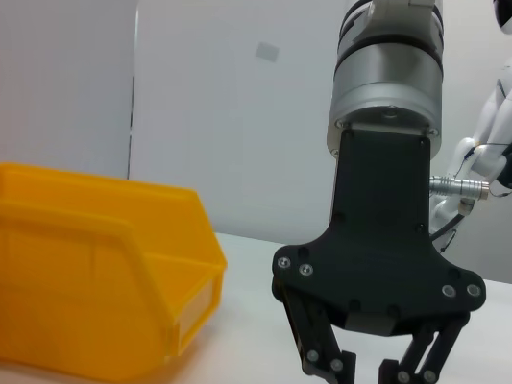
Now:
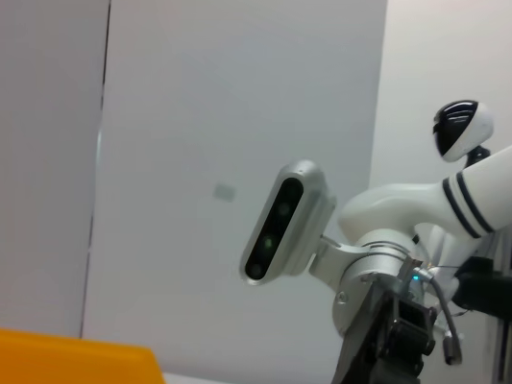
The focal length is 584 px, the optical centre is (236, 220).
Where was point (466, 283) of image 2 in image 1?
out of view
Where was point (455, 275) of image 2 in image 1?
[504, 153]
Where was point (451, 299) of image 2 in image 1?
[497, 178]
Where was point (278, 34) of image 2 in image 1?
out of view
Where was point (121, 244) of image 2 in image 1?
[163, 106]
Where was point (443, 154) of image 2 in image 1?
[502, 25]
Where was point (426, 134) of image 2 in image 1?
[484, 3]
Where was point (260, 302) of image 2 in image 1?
[301, 166]
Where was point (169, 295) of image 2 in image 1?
[211, 158]
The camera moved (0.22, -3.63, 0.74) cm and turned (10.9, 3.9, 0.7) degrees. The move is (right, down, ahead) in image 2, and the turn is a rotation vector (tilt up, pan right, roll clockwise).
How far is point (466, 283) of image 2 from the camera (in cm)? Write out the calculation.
In image 1: out of view, so can't triangulate
Estimated depth ≈ 192.7 cm
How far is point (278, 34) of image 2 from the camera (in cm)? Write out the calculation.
In image 1: out of view, so can't triangulate
Estimated depth ≈ 82.9 cm
